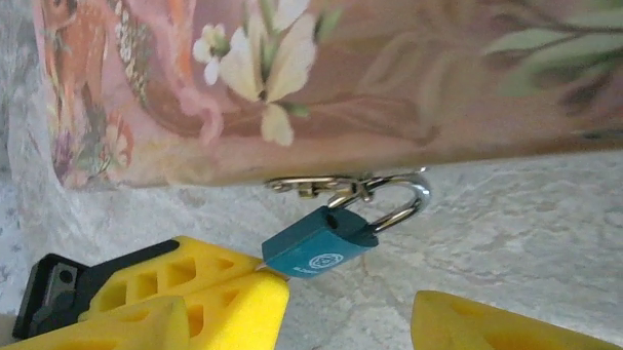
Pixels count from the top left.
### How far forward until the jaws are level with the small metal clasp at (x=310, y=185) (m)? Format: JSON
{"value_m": 0.008}

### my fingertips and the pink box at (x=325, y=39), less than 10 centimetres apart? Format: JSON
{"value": true}

